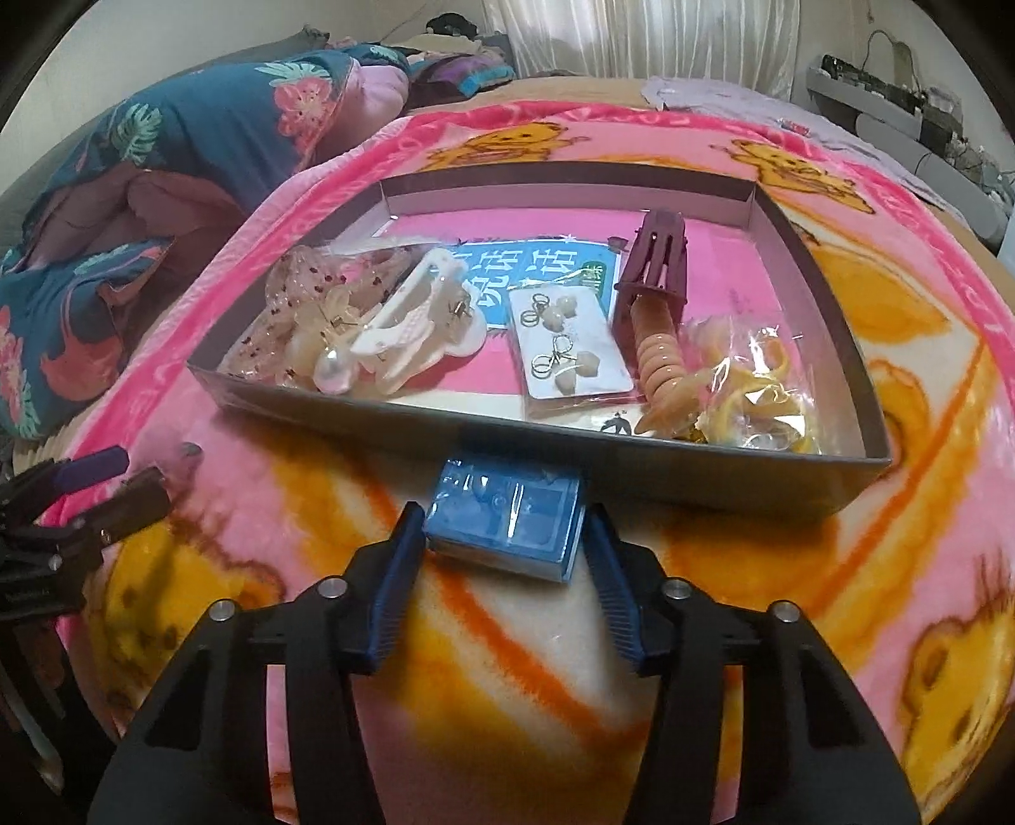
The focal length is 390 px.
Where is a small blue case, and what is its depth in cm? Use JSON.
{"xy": [512, 516], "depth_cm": 10.2}
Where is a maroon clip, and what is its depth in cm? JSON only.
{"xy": [657, 262], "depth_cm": 17.5}
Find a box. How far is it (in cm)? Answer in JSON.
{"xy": [794, 485], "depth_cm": 8.8}
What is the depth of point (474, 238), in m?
0.244
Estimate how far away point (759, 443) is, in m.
0.110
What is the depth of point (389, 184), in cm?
27.9
